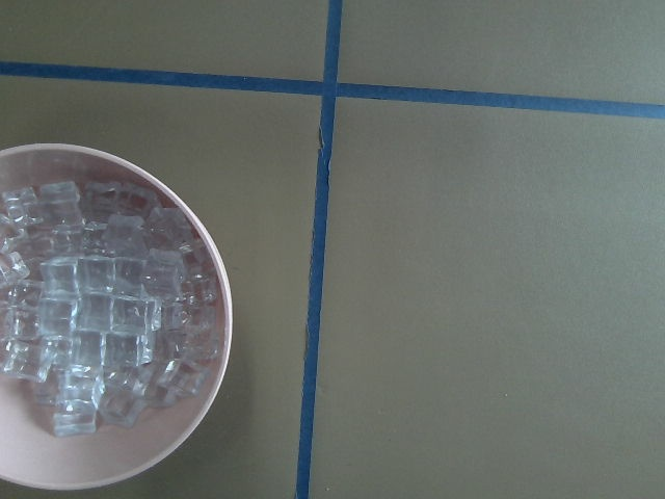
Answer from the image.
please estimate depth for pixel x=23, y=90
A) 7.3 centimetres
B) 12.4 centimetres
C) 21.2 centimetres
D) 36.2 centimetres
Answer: D
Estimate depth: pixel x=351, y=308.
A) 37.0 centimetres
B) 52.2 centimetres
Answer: A
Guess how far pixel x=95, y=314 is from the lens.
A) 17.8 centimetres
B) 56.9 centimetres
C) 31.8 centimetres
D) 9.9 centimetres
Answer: C
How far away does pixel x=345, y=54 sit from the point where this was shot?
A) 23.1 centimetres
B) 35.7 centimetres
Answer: B
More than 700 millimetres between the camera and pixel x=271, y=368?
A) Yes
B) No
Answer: B
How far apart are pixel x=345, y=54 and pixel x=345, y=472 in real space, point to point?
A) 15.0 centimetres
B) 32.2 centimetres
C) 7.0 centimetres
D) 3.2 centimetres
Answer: B
